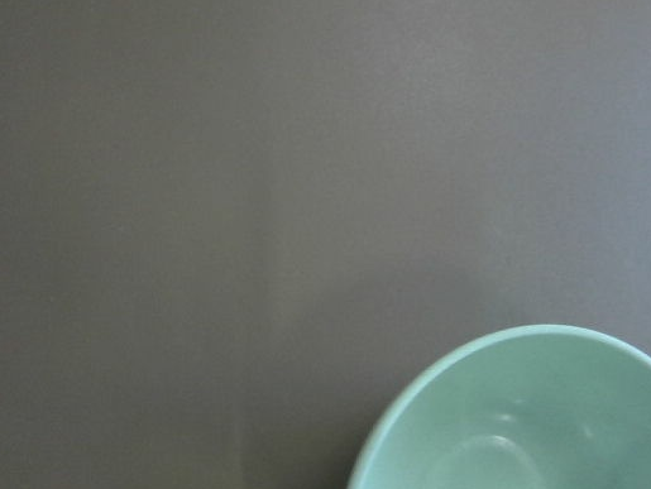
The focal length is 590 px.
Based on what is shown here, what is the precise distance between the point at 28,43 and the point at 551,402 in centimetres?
25.0

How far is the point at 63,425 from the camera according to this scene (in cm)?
21.9

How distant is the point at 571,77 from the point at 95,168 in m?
0.23

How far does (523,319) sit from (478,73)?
12.0 cm

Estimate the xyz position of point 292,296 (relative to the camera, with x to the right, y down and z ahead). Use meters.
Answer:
(-0.014, 0.022, 0.245)

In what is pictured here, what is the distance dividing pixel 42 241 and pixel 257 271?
0.08 metres

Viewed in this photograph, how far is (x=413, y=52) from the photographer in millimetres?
280

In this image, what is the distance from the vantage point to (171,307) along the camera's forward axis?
0.23m

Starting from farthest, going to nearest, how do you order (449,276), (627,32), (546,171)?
(627,32)
(546,171)
(449,276)

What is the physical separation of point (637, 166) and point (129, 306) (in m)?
0.25

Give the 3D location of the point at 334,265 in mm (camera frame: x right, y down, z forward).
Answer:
(4, 9, 251)

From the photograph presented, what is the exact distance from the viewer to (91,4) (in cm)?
25.5

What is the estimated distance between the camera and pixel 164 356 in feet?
0.76

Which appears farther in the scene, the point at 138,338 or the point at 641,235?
the point at 641,235

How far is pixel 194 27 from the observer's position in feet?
0.86

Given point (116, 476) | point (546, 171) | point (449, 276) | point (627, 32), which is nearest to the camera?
point (116, 476)

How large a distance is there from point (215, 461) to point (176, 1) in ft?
0.64

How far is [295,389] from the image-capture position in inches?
9.31

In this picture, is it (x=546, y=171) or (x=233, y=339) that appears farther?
(x=546, y=171)

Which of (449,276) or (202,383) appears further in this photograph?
(449,276)

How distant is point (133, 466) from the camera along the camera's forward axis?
22.0 cm

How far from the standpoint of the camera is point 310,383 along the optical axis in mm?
238

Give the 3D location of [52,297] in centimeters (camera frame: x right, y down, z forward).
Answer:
(-10.3, 2.0, 22.8)
